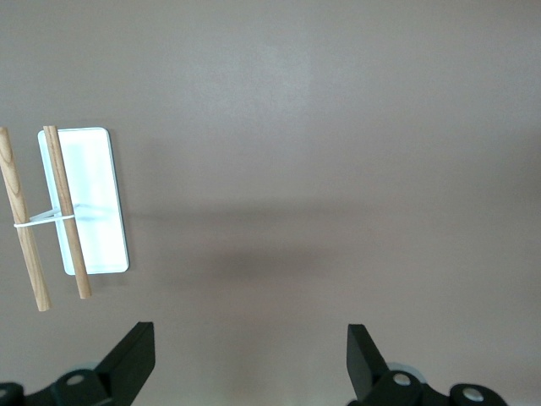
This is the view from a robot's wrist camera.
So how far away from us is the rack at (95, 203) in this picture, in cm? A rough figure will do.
53 cm.

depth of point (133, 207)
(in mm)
540 mm.

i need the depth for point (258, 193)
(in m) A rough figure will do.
0.54 m.

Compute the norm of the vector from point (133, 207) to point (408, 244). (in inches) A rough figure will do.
18 in.

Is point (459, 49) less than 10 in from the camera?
No.

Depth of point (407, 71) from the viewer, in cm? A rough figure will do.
50 cm.

